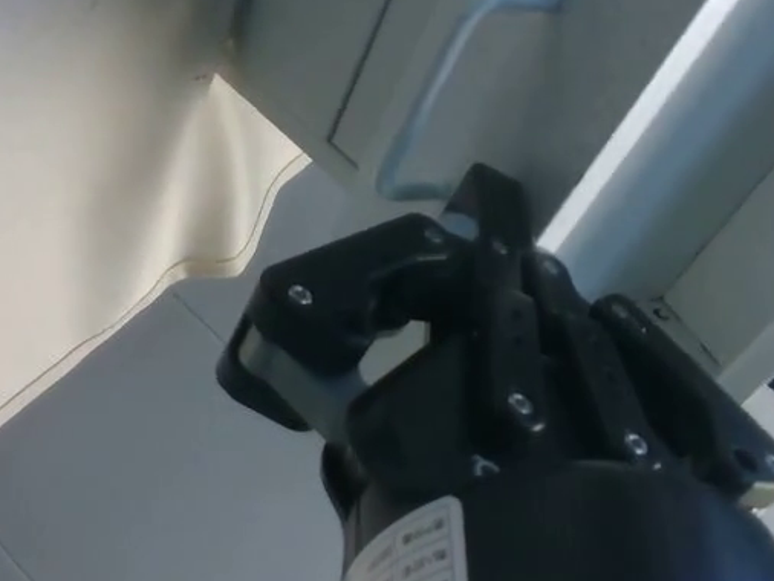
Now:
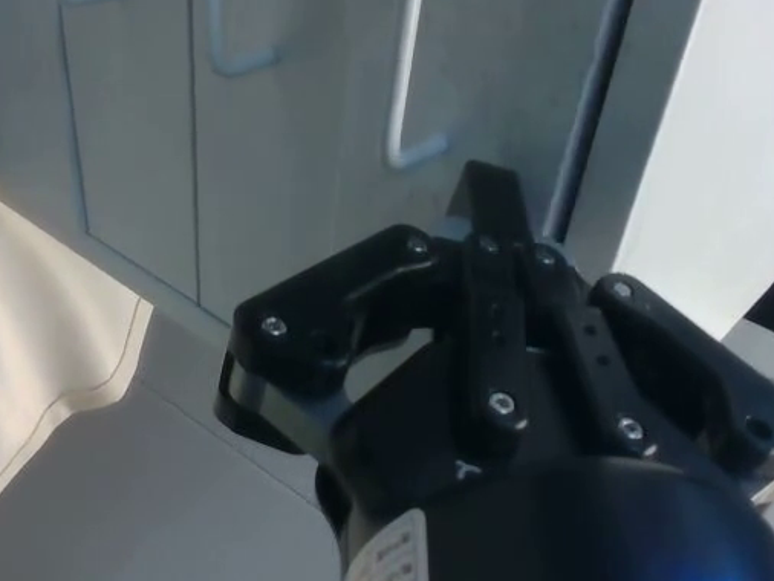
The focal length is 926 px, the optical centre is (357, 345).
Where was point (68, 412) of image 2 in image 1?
[184, 275]
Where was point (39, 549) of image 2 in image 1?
out of view
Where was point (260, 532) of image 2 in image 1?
[211, 406]
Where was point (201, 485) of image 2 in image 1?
[160, 351]
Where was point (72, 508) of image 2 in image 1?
hidden
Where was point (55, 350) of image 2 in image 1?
[202, 221]
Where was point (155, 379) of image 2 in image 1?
hidden
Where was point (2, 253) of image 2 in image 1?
[207, 130]
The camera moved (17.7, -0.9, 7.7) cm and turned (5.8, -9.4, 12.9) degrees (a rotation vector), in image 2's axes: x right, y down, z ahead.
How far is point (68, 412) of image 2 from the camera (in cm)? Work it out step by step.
In image 1: (184, 275)
Lens distortion: small
Corrected for the turn = (184, 275) rotated by (-5.8, 9.4, -12.9) degrees = (336, 391)
Shift in x = 336 - 68 = 268 px
Pixels from centre = 336 - 357 = -21 px
Depth = (focal length × move right - pixels from centre × move ahead) / shift = (926 × 17.7 - (-21) × 7.7) / 268 = (16390.2 - (-161.7)) / 268 = 16551.9 / 268 = 61.8 cm
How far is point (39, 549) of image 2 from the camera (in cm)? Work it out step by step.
In image 1: out of view, so can't triangulate
Depth ≈ 131.0 cm
